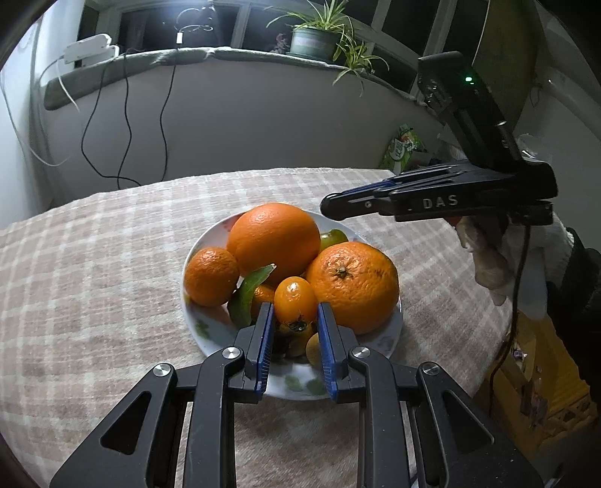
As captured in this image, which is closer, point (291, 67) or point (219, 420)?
point (219, 420)

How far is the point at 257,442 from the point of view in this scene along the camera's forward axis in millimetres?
111

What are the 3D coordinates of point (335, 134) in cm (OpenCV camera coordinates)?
(13.1, -37.9, 68.8)

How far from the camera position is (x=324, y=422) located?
12.9 centimetres

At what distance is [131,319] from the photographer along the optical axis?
148 millimetres

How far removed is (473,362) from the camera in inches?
7.06

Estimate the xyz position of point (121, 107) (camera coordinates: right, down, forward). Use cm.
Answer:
(-37.9, -30.9, 32.1)

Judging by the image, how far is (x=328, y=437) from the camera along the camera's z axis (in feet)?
0.40

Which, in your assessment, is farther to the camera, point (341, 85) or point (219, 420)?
point (341, 85)

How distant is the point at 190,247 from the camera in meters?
0.21

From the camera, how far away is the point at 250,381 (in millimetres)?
69

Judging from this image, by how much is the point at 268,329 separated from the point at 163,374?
5.0 cm

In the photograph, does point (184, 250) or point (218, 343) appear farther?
point (184, 250)

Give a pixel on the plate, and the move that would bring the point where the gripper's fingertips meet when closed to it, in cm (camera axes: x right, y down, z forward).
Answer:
(210, 334), offset (-5.4, 2.0, 0.3)

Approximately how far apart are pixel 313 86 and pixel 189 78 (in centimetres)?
33.2

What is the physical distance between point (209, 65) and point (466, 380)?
697 millimetres

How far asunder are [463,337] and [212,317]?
0.26 m

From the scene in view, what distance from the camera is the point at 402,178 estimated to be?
0.18 m

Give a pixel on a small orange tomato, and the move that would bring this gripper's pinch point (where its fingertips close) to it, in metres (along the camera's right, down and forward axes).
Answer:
(295, 298), offset (0.000, -0.010, -0.015)
